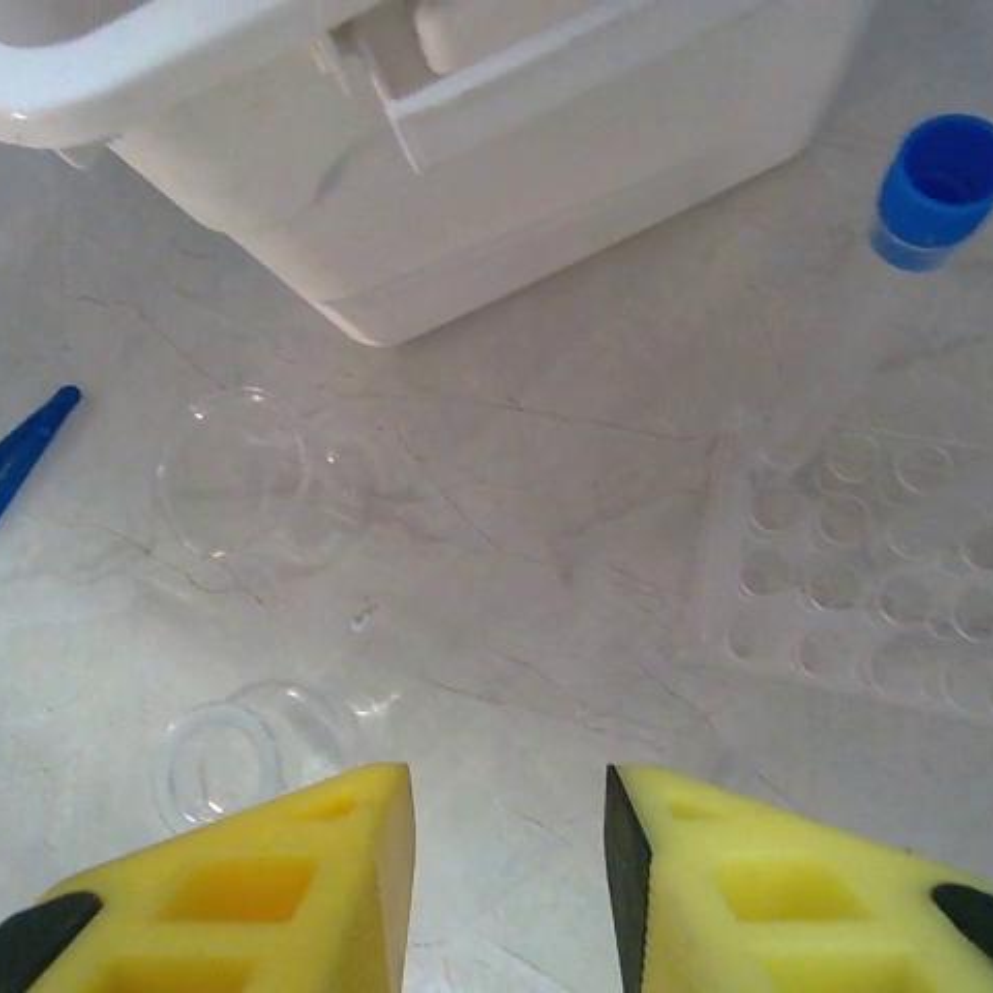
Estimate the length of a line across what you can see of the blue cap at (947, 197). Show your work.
Real span ≈ 1.5 cm
Edges: (894, 160), (982, 222)
Span in the image = sqrt((982 - 894)^2 + (222 - 160)^2) = 108 px
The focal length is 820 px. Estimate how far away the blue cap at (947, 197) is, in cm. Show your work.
Distance = focal length * real span / span in the image = 820 * 1.5 / 108 = 11.4 cm
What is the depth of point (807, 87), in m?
0.241
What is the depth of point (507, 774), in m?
0.261
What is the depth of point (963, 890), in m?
0.063
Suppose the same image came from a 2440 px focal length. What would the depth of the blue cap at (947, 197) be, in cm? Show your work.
Distance = focal length * real span / span in the image = 2440 * 1.5 / 108 = 33.9 cm
